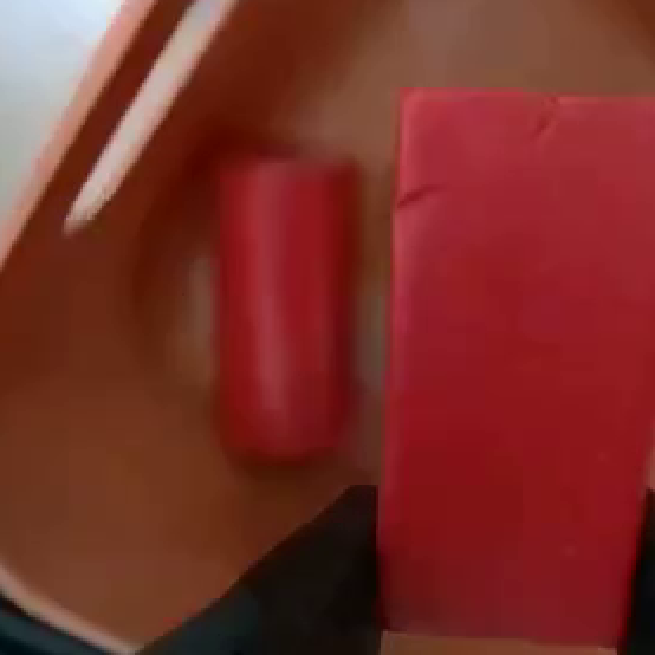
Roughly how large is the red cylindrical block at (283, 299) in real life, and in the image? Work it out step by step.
Physical span: about 6.2 cm
Endpoints: (281, 459), (286, 159)
Span in the image = sqrt((286 - 281)^2 + (459 - 159)^2) = 300 px
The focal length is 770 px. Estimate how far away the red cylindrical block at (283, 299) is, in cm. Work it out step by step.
Distance from the camera = focal length * physical span / span in the image = 770 * 6.2 / 300 = 15.9 cm
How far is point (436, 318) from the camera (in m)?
0.079
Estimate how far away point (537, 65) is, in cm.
16.6
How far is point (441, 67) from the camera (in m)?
0.164
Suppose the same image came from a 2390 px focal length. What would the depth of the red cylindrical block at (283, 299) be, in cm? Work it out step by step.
Distance from the camera = focal length * physical span / span in the image = 2390 * 6.2 / 300 = 49.4 cm
